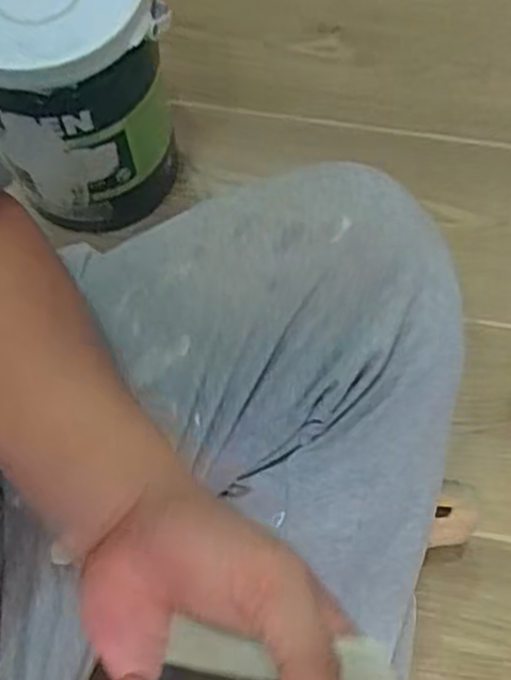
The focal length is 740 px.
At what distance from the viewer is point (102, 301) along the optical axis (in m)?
0.450

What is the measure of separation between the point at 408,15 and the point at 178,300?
610mm

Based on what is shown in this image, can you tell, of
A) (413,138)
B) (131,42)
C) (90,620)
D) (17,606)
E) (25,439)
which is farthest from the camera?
(413,138)

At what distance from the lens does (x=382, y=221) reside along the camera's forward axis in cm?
38.8

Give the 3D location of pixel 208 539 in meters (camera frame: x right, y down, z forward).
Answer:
(-0.016, 0.069, 0.248)

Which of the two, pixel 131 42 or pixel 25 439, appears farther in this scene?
pixel 131 42

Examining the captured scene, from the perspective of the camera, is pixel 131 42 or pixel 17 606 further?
pixel 131 42

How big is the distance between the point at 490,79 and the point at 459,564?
52.8cm

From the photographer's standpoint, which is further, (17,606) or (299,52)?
(299,52)

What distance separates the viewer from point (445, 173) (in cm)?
78.0

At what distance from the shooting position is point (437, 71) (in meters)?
0.842

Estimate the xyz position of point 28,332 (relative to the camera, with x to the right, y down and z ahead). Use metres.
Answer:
(-0.106, -0.003, 0.348)

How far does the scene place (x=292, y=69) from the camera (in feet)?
2.808

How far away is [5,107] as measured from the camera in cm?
61.8

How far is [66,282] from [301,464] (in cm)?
16.0

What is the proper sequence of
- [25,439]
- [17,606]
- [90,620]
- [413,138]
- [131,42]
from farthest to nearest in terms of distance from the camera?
[413,138] > [131,42] > [17,606] > [25,439] > [90,620]

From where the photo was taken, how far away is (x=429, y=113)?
822 millimetres

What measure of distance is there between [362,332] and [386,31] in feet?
1.916

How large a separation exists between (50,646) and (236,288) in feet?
0.717

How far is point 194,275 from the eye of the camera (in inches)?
16.19

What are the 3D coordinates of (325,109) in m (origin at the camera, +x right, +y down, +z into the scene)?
(0.075, -0.242, 0.828)

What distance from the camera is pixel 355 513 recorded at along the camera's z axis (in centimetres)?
40.9

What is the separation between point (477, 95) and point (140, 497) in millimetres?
702
